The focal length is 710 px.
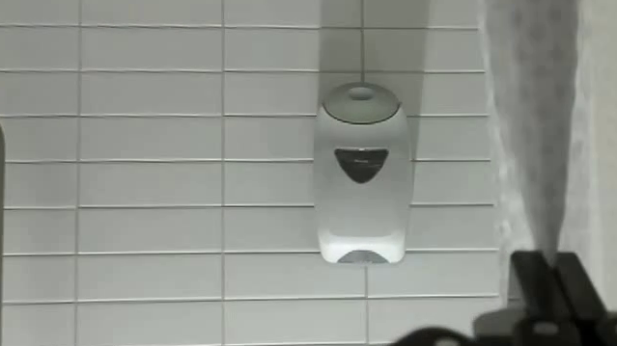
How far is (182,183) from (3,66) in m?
0.32

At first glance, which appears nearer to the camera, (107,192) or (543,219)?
(543,219)

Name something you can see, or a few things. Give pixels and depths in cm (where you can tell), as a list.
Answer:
- soap dispenser (361,173): 105.8 cm
- curtain (533,74)

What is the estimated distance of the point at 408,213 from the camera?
107.7cm

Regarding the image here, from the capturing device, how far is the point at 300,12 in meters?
1.18

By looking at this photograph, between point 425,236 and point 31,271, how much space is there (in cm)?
59.9

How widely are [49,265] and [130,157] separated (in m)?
0.20

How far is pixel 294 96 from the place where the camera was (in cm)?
115.8

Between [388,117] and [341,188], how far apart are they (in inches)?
5.06

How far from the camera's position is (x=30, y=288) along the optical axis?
44.81 inches

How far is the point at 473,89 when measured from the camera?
1130 mm

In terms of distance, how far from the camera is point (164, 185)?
115.3 centimetres

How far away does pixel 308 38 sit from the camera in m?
1.17

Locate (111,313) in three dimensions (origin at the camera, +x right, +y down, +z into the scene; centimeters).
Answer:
(-29.6, 21.7, 113.0)

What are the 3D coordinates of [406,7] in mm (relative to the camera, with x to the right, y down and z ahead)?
(160, -269, 1161)

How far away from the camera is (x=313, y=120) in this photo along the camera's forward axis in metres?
1.15
